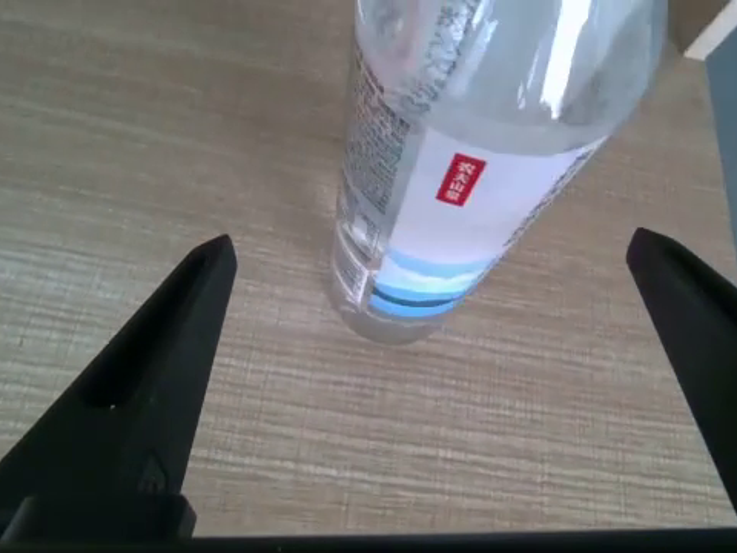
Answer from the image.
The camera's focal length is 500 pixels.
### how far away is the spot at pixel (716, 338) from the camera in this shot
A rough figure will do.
Looks like 3 inches.

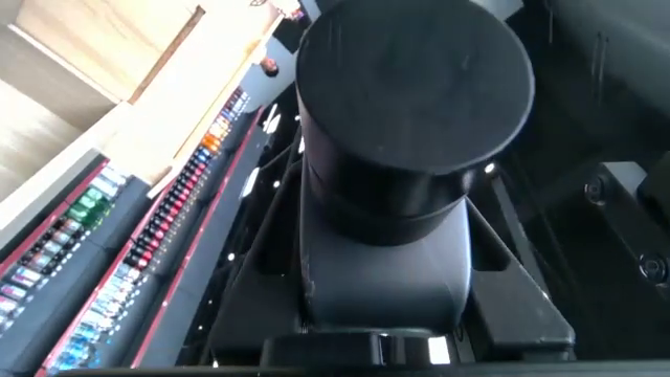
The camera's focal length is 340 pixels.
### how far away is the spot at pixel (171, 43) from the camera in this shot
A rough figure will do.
Looks like 27 inches.

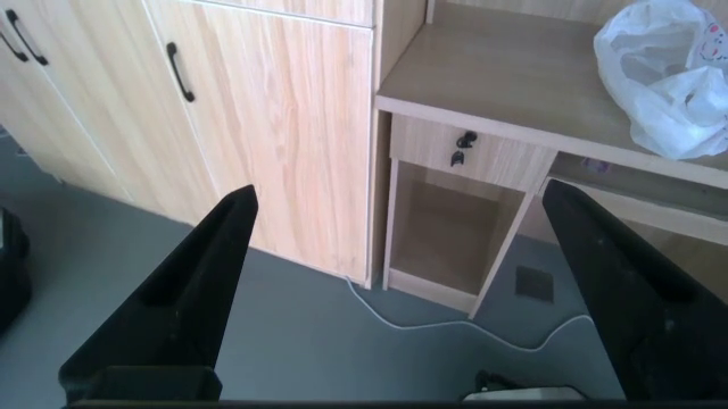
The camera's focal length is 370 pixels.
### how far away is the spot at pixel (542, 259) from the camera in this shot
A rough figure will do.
Looks like 45 inches.

